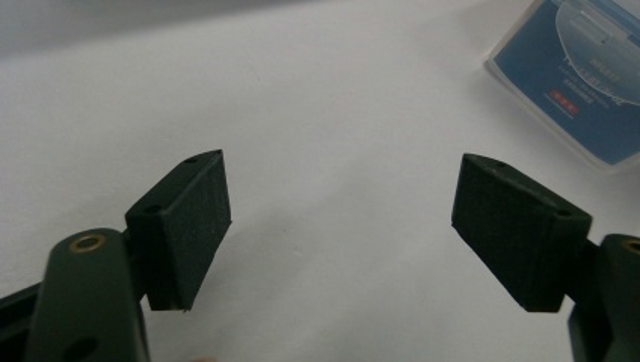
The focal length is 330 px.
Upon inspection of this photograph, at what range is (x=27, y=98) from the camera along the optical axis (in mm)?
135

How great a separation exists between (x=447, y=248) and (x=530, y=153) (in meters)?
0.107

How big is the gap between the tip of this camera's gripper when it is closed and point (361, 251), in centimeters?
3.9

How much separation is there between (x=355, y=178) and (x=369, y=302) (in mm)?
58

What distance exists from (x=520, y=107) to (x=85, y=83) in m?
0.267

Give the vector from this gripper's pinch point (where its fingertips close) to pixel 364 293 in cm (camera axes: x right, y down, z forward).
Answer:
(0.8, 3.9, 2.0)

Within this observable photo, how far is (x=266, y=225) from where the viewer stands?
5.34 inches

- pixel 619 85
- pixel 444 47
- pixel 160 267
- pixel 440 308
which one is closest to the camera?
pixel 160 267

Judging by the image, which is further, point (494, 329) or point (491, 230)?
point (494, 329)

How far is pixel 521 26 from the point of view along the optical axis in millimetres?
218

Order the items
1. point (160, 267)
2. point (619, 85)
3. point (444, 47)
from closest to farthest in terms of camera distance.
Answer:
point (160, 267) < point (619, 85) < point (444, 47)

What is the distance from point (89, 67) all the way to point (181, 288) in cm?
13.2

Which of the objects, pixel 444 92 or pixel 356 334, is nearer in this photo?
pixel 356 334

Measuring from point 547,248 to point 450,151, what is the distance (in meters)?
0.123

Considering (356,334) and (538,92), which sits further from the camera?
(538,92)

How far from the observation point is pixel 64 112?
13.6cm

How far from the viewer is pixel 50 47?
0.150 metres

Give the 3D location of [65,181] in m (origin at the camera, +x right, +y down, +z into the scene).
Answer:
(-0.096, 0.001, 0.123)

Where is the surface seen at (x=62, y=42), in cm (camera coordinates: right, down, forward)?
(-12.1, -6.5, 15.3)

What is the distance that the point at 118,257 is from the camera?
0.064 m

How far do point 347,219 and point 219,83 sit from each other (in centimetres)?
9.5

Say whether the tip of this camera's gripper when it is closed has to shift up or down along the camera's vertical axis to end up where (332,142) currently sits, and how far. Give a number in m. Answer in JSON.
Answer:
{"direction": "up", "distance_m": 0.026}

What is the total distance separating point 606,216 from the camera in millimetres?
200

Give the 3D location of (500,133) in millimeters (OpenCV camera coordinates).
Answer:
(119, -31, 212)

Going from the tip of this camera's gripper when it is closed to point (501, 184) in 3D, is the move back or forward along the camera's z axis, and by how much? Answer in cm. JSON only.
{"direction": "back", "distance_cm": 2.6}

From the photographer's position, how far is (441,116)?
0.204m

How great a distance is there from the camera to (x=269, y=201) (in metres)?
0.142
